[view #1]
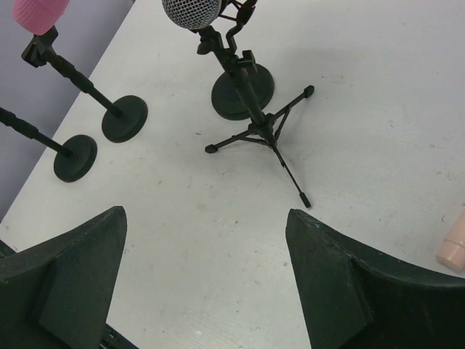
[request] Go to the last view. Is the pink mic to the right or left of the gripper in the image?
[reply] Left.
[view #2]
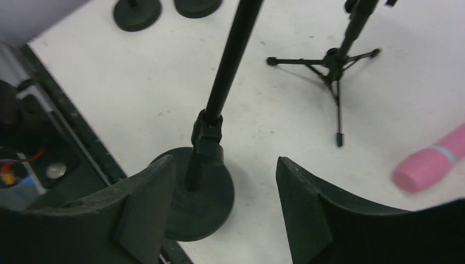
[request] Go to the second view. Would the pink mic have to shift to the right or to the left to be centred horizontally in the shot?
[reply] Left.
